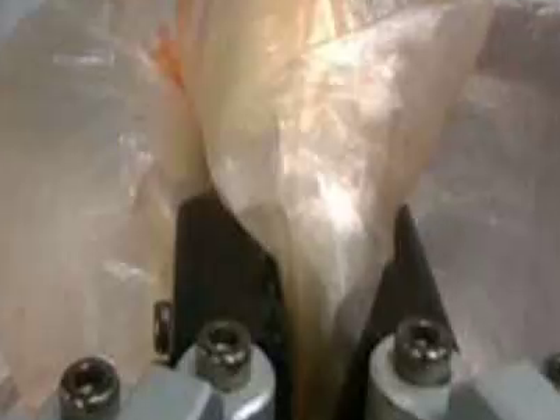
In this photo, of the point at (482, 93) and the point at (78, 59), the more distant one is the point at (482, 93).
The segment joining the point at (400, 385) and the point at (2, 93) has a length of 10.1 cm.
Along the camera's viewing axis, the point at (400, 385) is 9.6 cm out.
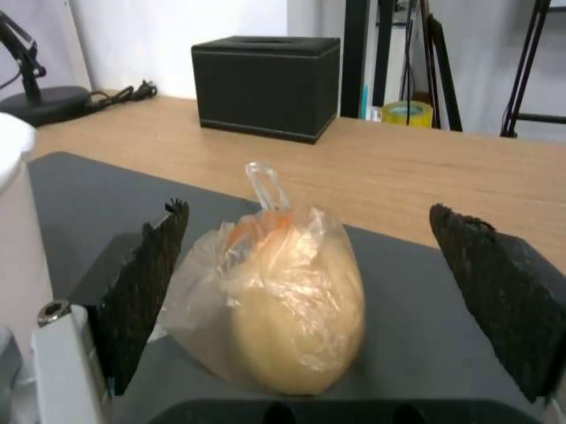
In this photo, of the bag at (289, 306) and the point at (545, 43), the more distant one is the point at (545, 43).
The segment joining the bag at (289, 306) and the point at (241, 307) has a length of 2.5 cm.
Along the camera's viewing axis, the point at (241, 307) is 14.7 cm out.
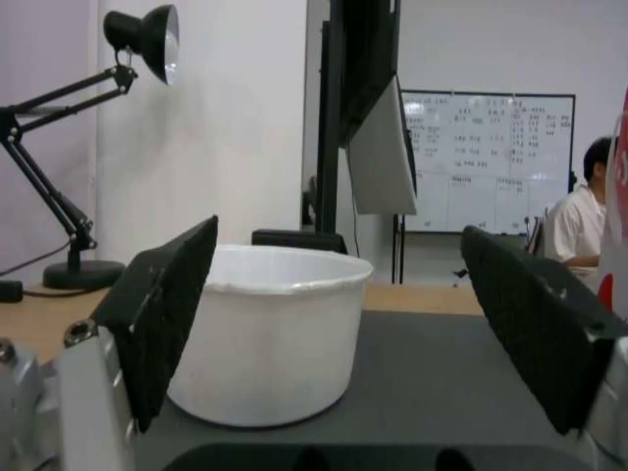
In this photo, of the bowl at (275, 333) and the point at (288, 118), the more distant one is the point at (288, 118).
The segment joining the bowl at (275, 333) and the point at (442, 84) has a length of 309.7 cm.
Along the camera's viewing axis, the point at (303, 272) is 43.1 cm out.
